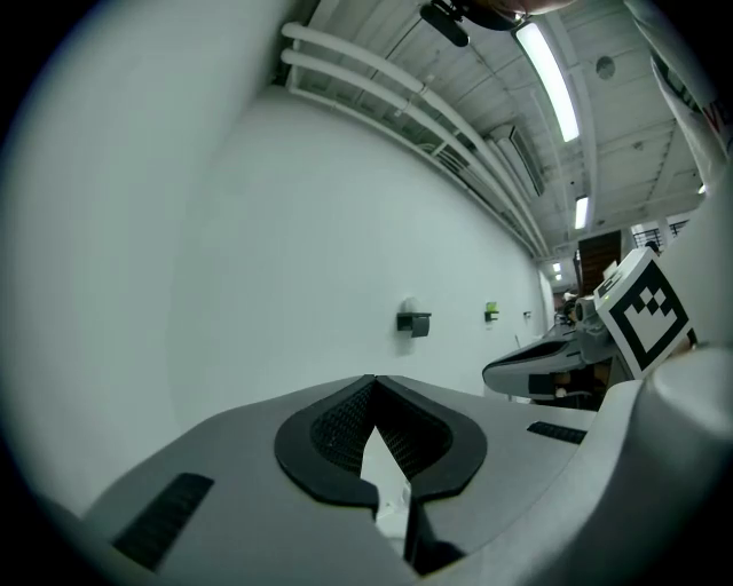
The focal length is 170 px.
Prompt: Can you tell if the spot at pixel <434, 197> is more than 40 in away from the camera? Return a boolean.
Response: True

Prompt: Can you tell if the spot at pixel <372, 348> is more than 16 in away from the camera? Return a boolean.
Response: True

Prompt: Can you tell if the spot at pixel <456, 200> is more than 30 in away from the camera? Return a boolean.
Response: True

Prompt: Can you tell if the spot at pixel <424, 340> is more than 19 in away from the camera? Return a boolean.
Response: True

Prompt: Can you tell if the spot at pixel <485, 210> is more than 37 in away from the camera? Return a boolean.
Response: True

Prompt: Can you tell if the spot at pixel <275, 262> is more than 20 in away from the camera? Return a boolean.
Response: True

